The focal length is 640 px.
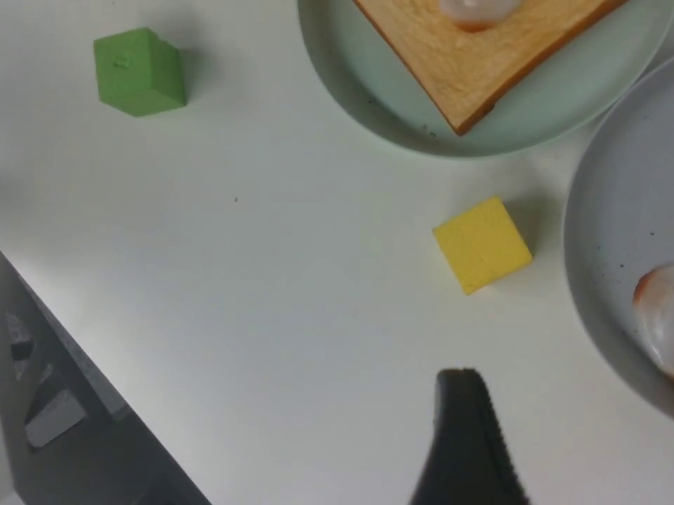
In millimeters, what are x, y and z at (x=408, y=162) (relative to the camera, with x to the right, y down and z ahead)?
(38, -48, 341)

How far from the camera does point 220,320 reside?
0.365 metres

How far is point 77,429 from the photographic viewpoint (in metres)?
0.597

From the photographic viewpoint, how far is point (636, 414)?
0.304 metres

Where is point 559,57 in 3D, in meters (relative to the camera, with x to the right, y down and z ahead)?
(0.111, -0.098, 0.322)

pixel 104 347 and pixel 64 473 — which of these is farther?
pixel 64 473

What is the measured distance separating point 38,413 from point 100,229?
27.7cm

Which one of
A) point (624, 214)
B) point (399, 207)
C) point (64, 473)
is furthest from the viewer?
point (64, 473)

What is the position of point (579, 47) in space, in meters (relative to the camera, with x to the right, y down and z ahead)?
(0.120, -0.102, 0.319)

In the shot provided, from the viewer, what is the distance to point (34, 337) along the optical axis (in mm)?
494

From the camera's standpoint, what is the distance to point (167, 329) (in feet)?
1.227

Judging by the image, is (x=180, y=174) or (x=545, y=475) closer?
(x=545, y=475)

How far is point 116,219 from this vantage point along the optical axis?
1.271 ft

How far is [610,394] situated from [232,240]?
0.215 meters

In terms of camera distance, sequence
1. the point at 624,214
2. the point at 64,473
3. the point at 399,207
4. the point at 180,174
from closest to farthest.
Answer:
the point at 624,214 → the point at 399,207 → the point at 180,174 → the point at 64,473

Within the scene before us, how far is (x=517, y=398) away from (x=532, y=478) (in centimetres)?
4.0

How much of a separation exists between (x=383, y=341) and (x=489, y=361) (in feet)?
0.181

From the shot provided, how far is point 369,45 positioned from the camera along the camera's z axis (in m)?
0.349

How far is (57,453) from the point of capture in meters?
0.595

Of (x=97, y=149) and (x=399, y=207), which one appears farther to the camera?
(x=97, y=149)

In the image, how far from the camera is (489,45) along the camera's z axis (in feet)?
1.035

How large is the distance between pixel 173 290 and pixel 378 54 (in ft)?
0.584

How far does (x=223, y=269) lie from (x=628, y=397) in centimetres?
22.2
